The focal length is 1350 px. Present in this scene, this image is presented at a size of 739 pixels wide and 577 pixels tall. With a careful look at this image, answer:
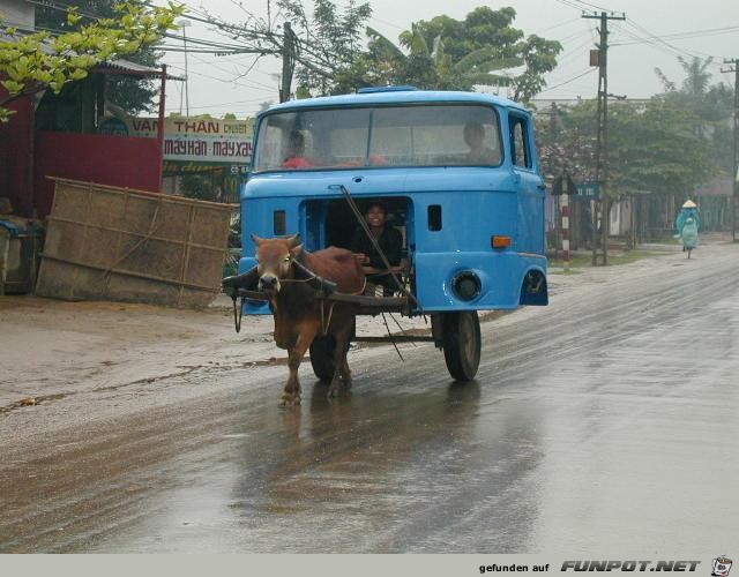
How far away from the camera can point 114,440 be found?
33.3 feet

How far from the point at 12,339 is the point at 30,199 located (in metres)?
7.07

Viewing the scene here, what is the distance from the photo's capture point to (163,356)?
16531mm

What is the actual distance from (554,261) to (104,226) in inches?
968

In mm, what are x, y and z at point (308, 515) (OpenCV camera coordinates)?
(-328, 1226, 7305)

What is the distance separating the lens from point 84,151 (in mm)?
23391

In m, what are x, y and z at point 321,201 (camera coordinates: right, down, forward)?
(-0.46, -0.84, 13.09)

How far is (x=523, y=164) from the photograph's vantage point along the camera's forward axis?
14.0m

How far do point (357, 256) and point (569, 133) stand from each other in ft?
157

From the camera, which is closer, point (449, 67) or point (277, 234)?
point (277, 234)

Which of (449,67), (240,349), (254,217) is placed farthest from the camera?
(449,67)

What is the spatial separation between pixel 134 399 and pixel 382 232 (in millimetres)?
2831

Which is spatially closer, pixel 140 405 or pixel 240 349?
pixel 140 405

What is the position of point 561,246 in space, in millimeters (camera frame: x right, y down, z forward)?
(6770, -1484, 47594)

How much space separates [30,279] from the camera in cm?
2130

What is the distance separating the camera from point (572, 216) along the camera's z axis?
5147 cm

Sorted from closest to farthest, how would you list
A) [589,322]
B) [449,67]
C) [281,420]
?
[281,420]
[589,322]
[449,67]

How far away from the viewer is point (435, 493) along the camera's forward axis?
7883 millimetres

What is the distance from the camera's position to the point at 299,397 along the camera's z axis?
11.9 metres

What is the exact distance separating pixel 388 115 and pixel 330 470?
17.7 feet

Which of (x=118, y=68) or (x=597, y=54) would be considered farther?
(x=597, y=54)

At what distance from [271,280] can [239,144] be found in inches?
606

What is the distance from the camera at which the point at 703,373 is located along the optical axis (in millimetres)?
13984
